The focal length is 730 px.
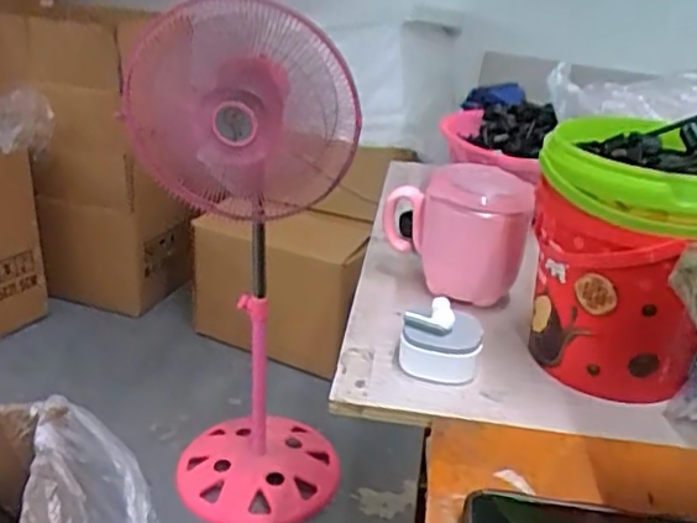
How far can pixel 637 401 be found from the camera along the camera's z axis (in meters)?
0.48

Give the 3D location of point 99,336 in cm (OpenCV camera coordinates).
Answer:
(-63.6, 19.3, 186.5)

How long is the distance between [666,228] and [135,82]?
0.84 m

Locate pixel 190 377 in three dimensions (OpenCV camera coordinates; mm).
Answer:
(-379, 280, 1761)

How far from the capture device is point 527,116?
28.40 inches

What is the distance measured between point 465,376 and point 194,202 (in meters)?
0.72

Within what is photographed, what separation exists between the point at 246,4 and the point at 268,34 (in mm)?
56

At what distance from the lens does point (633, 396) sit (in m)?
0.48

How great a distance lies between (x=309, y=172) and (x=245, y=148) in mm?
200

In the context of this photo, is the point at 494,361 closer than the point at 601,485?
No

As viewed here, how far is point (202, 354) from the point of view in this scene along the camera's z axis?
1796 mm

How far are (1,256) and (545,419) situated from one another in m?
1.63

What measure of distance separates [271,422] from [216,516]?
0.22 meters

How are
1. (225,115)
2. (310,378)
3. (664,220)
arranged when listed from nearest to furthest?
1. (664,220)
2. (225,115)
3. (310,378)

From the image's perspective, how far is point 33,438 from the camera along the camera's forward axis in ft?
2.65

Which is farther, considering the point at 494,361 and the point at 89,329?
the point at 89,329

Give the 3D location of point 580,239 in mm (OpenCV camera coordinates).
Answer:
(140, -13, 445)

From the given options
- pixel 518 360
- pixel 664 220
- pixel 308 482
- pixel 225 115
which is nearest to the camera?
pixel 664 220

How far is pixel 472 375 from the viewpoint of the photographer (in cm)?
47.8

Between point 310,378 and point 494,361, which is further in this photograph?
point 310,378

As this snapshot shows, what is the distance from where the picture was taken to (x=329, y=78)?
1041mm

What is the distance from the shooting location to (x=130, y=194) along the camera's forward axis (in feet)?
5.79

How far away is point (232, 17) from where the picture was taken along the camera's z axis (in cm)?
101.0
